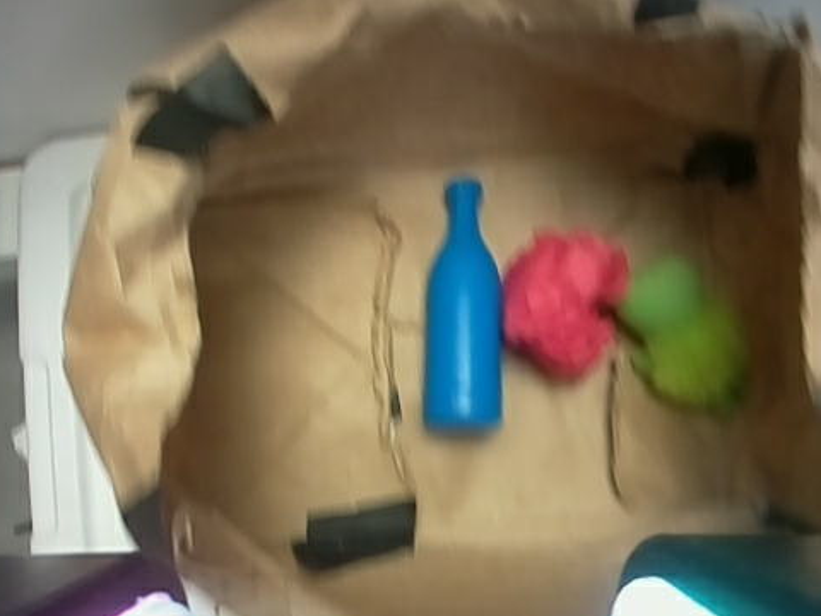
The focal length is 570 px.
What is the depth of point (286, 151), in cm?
25.0
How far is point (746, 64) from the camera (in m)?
0.159
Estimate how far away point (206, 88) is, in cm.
15.5
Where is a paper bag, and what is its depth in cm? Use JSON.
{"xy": [125, 296], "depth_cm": 15.5}
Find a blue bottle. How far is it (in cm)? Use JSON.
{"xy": [464, 317], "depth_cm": 23.1}
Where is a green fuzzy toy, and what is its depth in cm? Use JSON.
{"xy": [688, 337], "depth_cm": 23.0}
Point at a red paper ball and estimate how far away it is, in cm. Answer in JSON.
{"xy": [563, 300], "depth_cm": 21.9}
